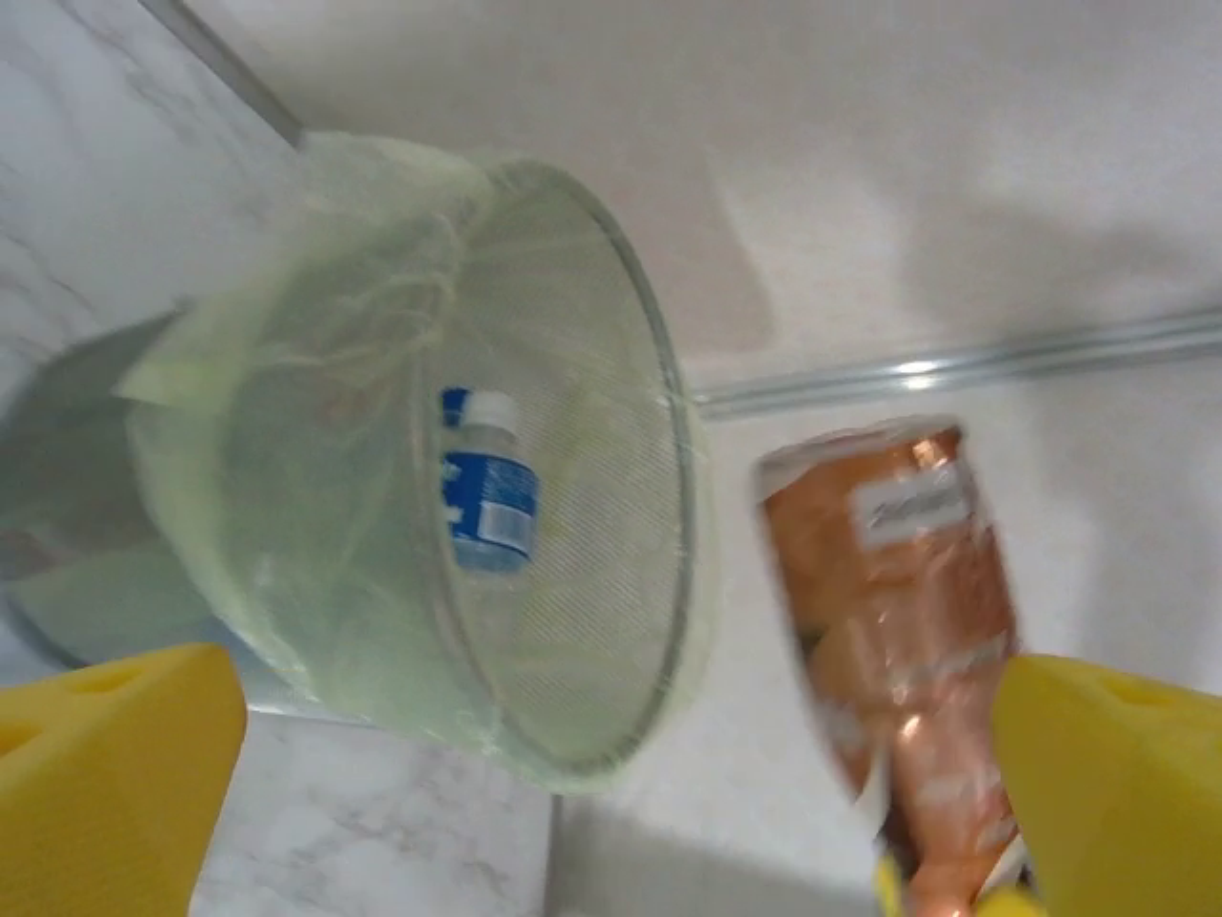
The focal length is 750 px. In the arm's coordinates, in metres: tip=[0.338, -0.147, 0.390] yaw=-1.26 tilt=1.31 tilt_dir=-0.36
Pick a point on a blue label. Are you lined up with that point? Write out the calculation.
Blue label: pixel (489, 491)
Going straight down, the gripper lands: left of the picture
Offset right in the picture ≈ 0.205 m
Offset up in the picture ≈ 0.102 m
Picture right, in the arm's axes = (cos(yaw), sin(yaw)) = (cos(-1.26), sin(-1.26)) = (0.306, -0.952)
Picture up, in the arm's axes = (-sin(yaw), cos(yaw)) = (0.952, 0.306)
Move = offset right · picture right + offset up · picture up = 0.205 · (0.306, -0.952) + 0.102 · (0.952, 0.306) = (0.160, -0.164) m
Goal = tip + move = (0.338, -0.147) + (0.160, -0.164) = (0.498, -0.311) m
Length of the move = √(0.160² + (-0.164)²) = 0.229 m
Lined up (within 0.02 m)? 0.229 ≥ 0.02, so no
